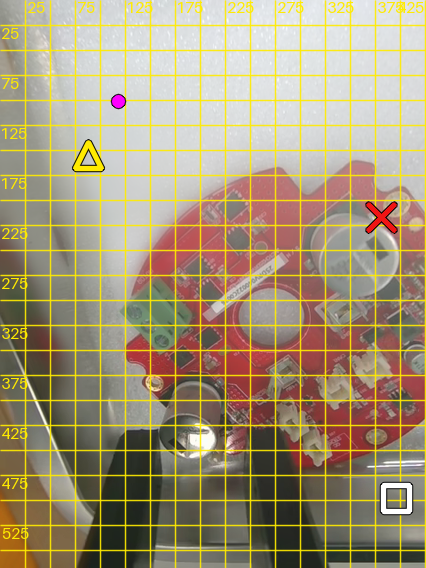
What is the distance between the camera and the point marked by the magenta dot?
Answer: Its depth is about 3.2 inches.
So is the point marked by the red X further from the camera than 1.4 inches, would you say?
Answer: yes
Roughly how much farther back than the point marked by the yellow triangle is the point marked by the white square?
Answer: Roughly 1.2 inches farther from the camera.
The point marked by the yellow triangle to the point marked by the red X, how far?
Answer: Just about 2.9 inches.
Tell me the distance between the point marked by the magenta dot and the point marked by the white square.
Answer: It comes to 6.0 inches.
